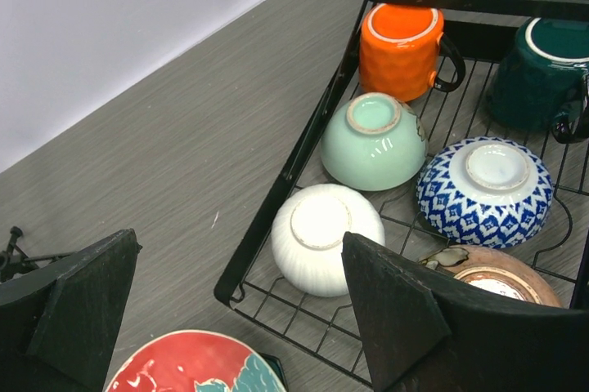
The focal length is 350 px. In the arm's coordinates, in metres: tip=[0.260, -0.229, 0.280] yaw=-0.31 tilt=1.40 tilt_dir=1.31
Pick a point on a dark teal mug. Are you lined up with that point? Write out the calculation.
Dark teal mug: pixel (539, 90)
Where the gripper would land if lowered vertically: (308, 334)
Gap right in the picture ~ 0.241 m
Gap up in the picture ~ 0.185 m
Picture right, in the arm's axes = (cos(yaw), sin(yaw)) = (cos(-0.31), sin(-0.31)) = (0.952, -0.305)
Picture up, in the arm's axes = (-sin(yaw), cos(yaw)) = (0.305, 0.952)
Move = gap right * picture right + gap up * picture up = 0.241 * (0.952, -0.305) + 0.185 * (0.305, 0.952) = (0.286, 0.103) m
New position = tip + move = (0.260, -0.229) + (0.286, 0.103) = (0.546, -0.126) m
Distance to move = sqrt(0.286**2 + 0.103**2) = 0.304 m
Lined up (within 0.02 m)? 0.304 >= 0.02, so no
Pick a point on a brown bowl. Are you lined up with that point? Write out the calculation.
Brown bowl: pixel (483, 267)
Where the gripper would land if lowered vertically: (308, 334)
Gap right in the picture ~ 0.147 m
Gap up in the picture ~ 0.027 m
Picture right, in the arm's axes = (cos(yaw), sin(yaw)) = (cos(-0.31), sin(-0.31)) = (0.952, -0.305)
Picture up, in the arm's axes = (-sin(yaw), cos(yaw)) = (0.305, 0.952)
Move = gap right * picture right + gap up * picture up = 0.147 * (0.952, -0.305) + 0.027 * (0.305, 0.952) = (0.148, -0.019) m
New position = tip + move = (0.260, -0.229) + (0.148, -0.019) = (0.408, -0.248) m
Distance to move = sqrt(0.148**2 + (-0.019)**2) = 0.149 m
Lined up (within 0.02 m)? 0.149 >= 0.02, so no
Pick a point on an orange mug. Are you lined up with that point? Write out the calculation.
Orange mug: pixel (404, 41)
Where the gripper would land if lowered vertically: (308, 334)
Gap right in the picture ~ 0.137 m
Gap up in the picture ~ 0.259 m
Picture right, in the arm's axes = (cos(yaw), sin(yaw)) = (cos(-0.31), sin(-0.31)) = (0.952, -0.305)
Picture up, in the arm's axes = (-sin(yaw), cos(yaw)) = (0.305, 0.952)
Move = gap right * picture right + gap up * picture up = 0.137 * (0.952, -0.305) + 0.259 * (0.305, 0.952) = (0.209, 0.205) m
New position = tip + move = (0.260, -0.229) + (0.209, 0.205) = (0.469, -0.024) m
Distance to move = sqrt(0.209**2 + 0.205**2) = 0.293 m
Lined up (within 0.02 m)? 0.293 >= 0.02, so no
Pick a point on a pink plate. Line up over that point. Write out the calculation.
Pink plate: pixel (195, 361)
Where the gripper would land if lowered vertically: (308, 334)
Gap right in the picture ~ -0.115 m
Gap up in the picture ~ -0.024 m
Picture right, in the arm's axes = (cos(yaw), sin(yaw)) = (cos(-0.31), sin(-0.31)) = (0.952, -0.305)
Picture up, in the arm's axes = (-sin(yaw), cos(yaw)) = (0.305, 0.952)
Move = gap right * picture right + gap up * picture up = -0.115 * (0.952, -0.305) + (-0.024) * (0.305, 0.952) = (-0.117, 0.012) m
New position = tip + move = (0.260, -0.229) + (-0.117, 0.012) = (0.143, -0.217) m
Distance to move = sqrt((-0.117)**2 + 0.012**2) = 0.118 m
Lined up before the move (within 0.02 m)? 0.118 >= 0.02, so no
